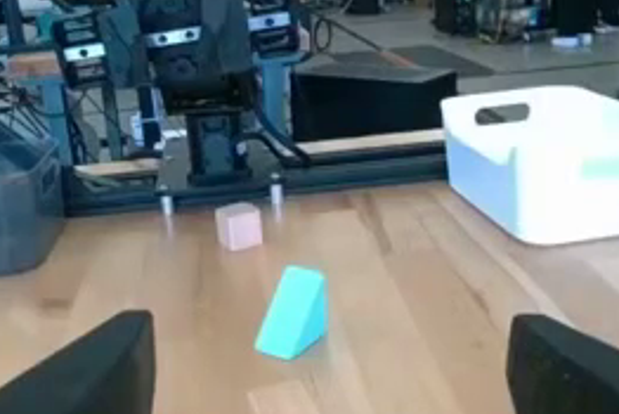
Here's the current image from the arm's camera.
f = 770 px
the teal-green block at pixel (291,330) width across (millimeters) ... 38
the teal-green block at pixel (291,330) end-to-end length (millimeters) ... 58
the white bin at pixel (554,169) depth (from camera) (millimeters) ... 576
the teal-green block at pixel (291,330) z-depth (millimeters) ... 483
